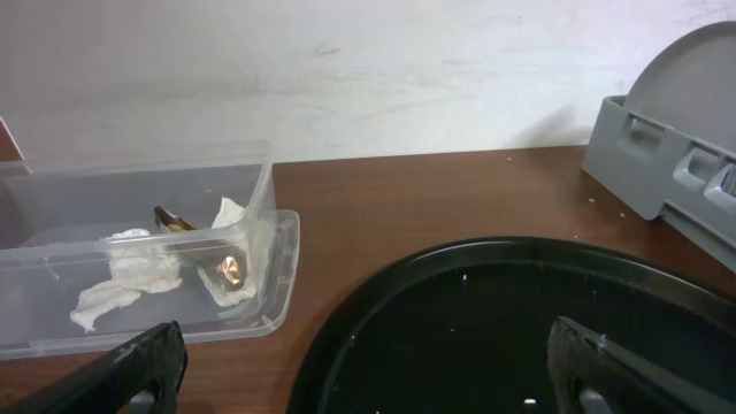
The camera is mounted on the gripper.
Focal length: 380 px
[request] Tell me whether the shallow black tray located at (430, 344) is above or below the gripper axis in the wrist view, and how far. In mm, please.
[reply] 153 mm down
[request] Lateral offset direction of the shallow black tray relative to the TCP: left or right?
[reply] right
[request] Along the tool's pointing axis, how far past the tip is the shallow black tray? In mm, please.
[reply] 145 mm
